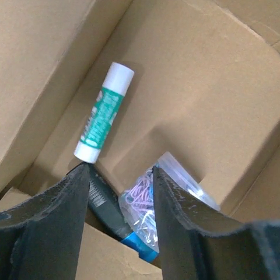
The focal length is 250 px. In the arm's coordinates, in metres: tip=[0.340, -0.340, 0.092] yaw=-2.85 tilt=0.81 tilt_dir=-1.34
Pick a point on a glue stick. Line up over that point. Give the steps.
Glue stick: pixel (104, 112)
Going straight down, the gripper lands at: (120, 154)
Gap right in the image ≈ -0.013 m
Gap up in the image ≈ 0.036 m
Image right, in the arm's axes = (cos(yaw), sin(yaw)) = (cos(-2.85), sin(-2.85)) = (-0.958, -0.287)
Image up, in the arm's axes = (-sin(yaw), cos(yaw)) = (0.287, -0.958)
Move = gap right * image right + gap up * image up = -0.013 * (-0.958, -0.287) + 0.036 * (0.287, -0.958) = (0.023, -0.031) m
Target = tip + move = (0.340, -0.340) + (0.023, -0.031) = (0.363, -0.371) m
Length of the move = sqrt(0.023^2 + (-0.031)^2) = 0.039 m
Lined up already (within 0.02 m)? 0.039 >= 0.02, so no
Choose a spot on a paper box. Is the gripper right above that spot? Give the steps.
Paper box: pixel (211, 87)
Going straight down, the gripper lands at: (120, 154)
Gap right in the image ≈ 0.078 m
Gap up in the image ≈ 0.059 m
Image right, in the arm's axes = (cos(yaw), sin(yaw)) = (cos(-2.85), sin(-2.85)) = (-0.958, -0.287)
Image up, in the arm's axes = (-sin(yaw), cos(yaw)) = (0.287, -0.958)
Move = gap right * image right + gap up * image up = 0.078 * (-0.958, -0.287) + 0.059 * (0.287, -0.958) = (-0.058, -0.079) m
Target = tip + move = (0.340, -0.340) + (-0.058, -0.079) = (0.282, -0.419) m
Length of the move = sqrt((-0.058)^2 + (-0.079)^2) = 0.098 m
Lined up (within 0.02 m)? 0.098 >= 0.02, so no
